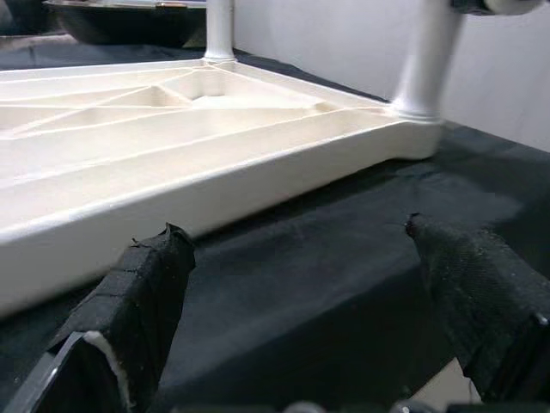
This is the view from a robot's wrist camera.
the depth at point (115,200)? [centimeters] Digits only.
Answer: 16.1
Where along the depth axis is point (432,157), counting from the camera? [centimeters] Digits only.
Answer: 36.3
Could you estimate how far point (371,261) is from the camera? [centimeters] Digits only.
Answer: 20.9
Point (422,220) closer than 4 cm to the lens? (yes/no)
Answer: no
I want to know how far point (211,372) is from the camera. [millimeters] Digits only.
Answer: 143
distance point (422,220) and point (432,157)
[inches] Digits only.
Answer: 11.7
